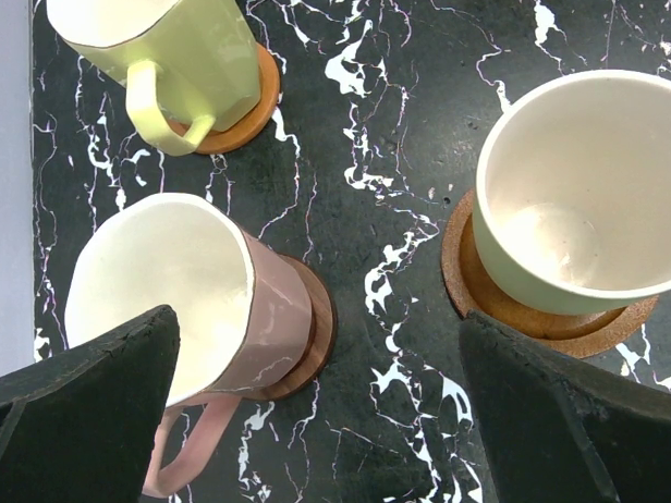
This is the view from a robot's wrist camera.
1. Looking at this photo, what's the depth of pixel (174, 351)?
Around 5.7 in
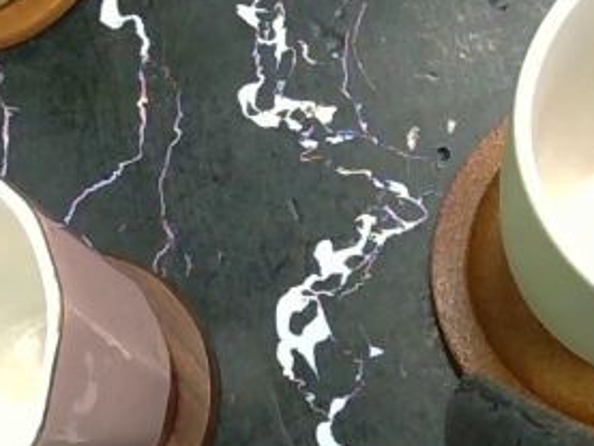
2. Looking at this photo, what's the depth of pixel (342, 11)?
Around 11.8 in
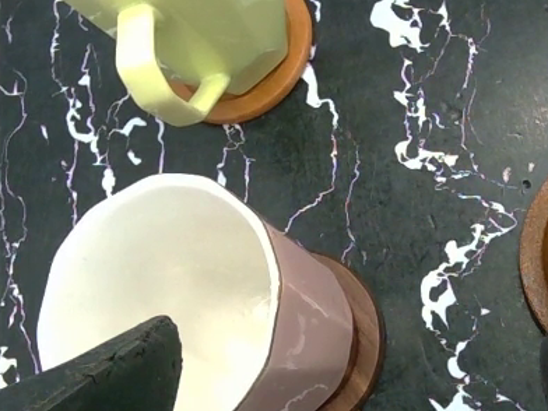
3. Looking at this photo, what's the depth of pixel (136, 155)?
Around 14.2 in
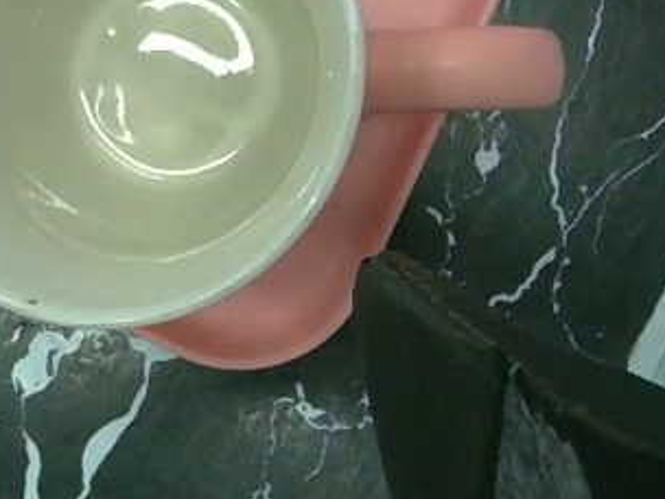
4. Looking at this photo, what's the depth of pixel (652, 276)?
Around 10.2 in
